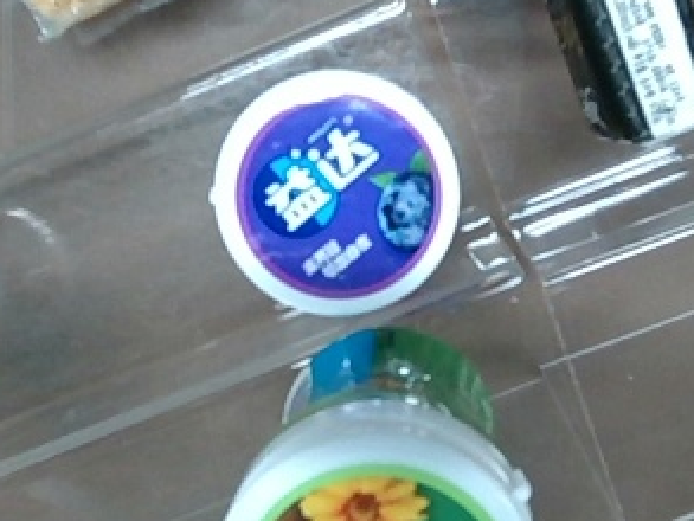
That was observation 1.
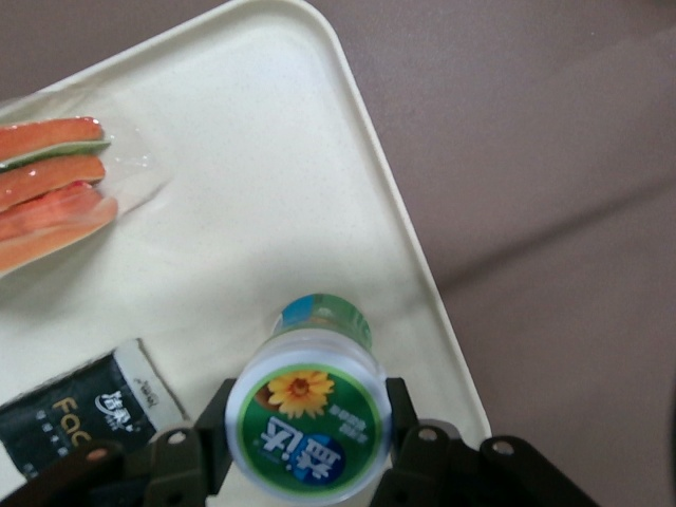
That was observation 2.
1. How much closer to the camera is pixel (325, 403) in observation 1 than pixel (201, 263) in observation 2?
4.0 cm
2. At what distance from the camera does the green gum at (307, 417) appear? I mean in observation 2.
12.6 cm
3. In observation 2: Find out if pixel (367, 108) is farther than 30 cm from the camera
no
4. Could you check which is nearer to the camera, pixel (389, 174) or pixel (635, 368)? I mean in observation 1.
pixel (389, 174)
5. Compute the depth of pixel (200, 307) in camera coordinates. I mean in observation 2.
21.1 cm
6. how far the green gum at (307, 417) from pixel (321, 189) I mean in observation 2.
11.2 cm
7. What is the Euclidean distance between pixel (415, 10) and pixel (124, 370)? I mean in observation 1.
19.0 cm
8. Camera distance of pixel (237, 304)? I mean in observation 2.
21.0 cm
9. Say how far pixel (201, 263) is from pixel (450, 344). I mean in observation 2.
13.4 cm
